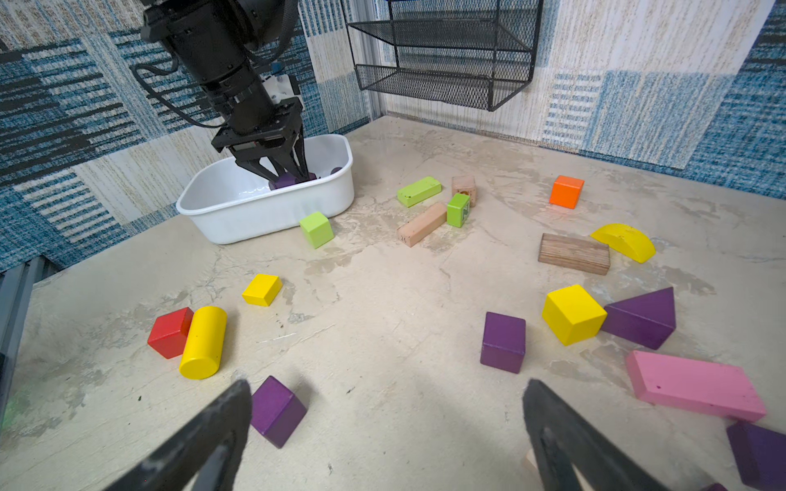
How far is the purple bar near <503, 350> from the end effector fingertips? 14.0 centimeters
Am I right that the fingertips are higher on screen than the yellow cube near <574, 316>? no
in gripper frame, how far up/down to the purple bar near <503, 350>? down 7.0 centimeters
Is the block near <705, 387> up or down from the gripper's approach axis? down
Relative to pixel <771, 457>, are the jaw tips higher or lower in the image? higher
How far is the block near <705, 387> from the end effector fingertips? 22.8 centimeters
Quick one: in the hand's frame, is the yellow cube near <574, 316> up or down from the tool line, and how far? down 5.5 centimeters
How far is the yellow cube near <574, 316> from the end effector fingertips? 18.6 centimeters
